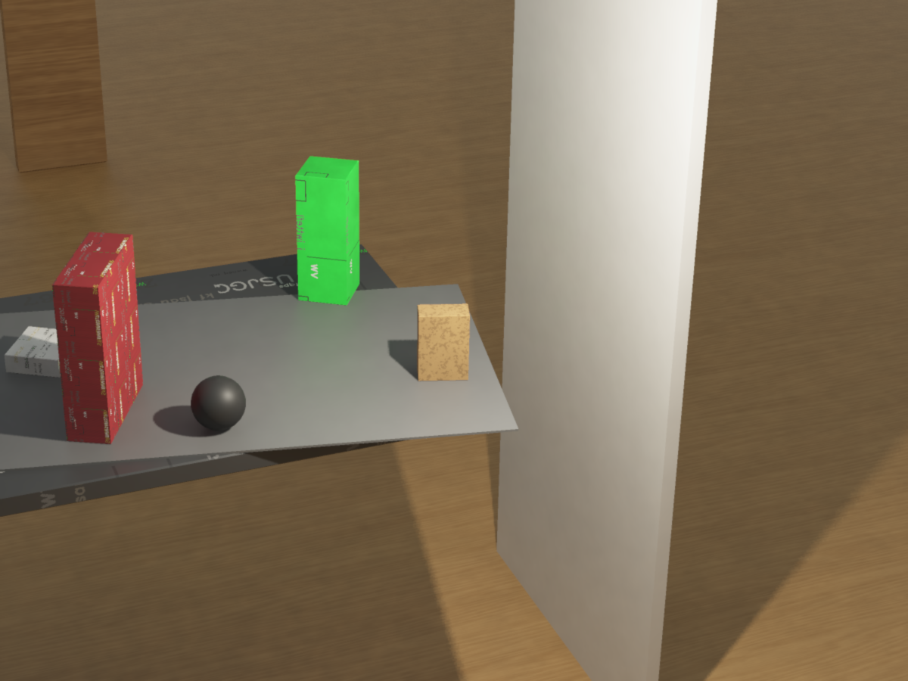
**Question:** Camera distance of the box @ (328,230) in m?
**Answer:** around 2.49 m

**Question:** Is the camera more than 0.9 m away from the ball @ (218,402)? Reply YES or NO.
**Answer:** YES

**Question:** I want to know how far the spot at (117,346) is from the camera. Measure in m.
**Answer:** around 2.20 m

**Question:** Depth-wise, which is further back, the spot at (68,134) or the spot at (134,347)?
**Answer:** the spot at (68,134)

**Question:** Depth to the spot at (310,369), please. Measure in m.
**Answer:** around 2.37 m

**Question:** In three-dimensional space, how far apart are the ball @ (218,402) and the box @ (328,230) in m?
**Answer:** around 0.39 m

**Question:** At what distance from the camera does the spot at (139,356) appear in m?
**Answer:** around 2.30 m

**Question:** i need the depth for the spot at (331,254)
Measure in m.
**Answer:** around 2.50 m

